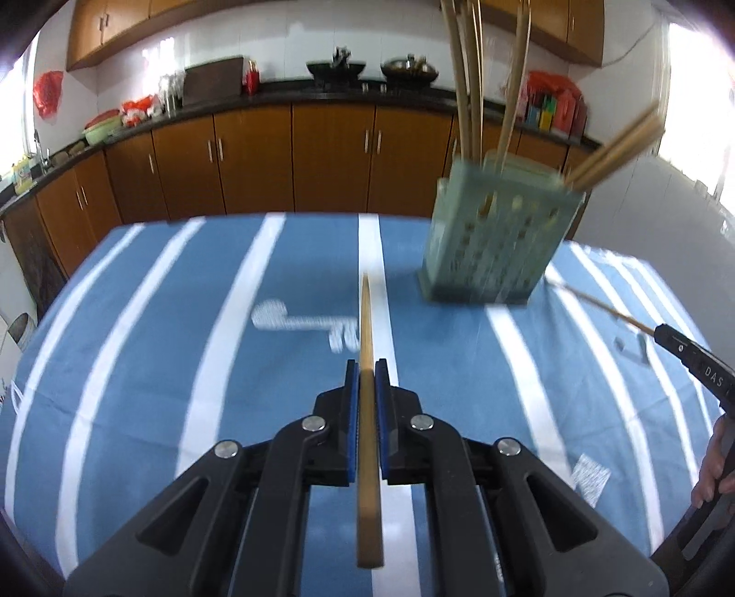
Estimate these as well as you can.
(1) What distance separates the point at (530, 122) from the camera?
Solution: 1.405 m, roughly.
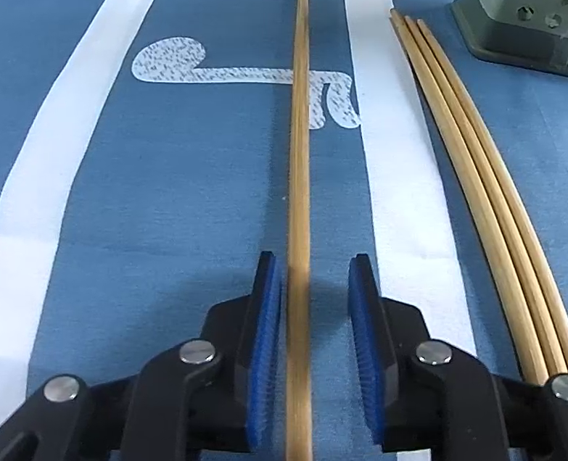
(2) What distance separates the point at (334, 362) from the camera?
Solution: 0.123 m, roughly.
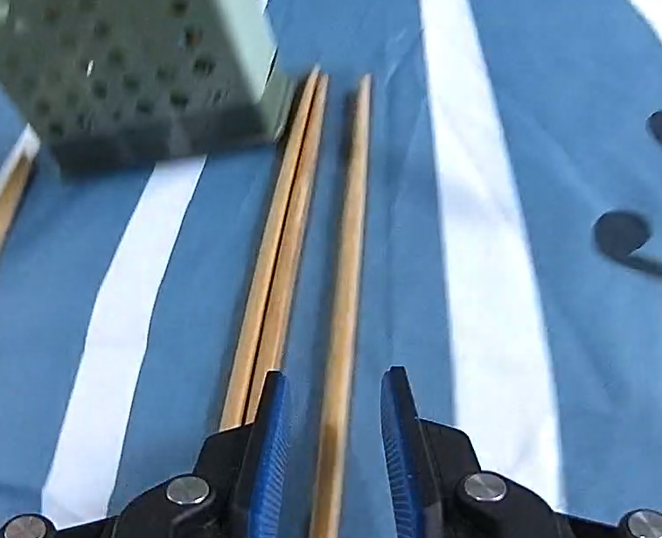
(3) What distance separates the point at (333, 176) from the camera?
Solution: 0.214 m, roughly.
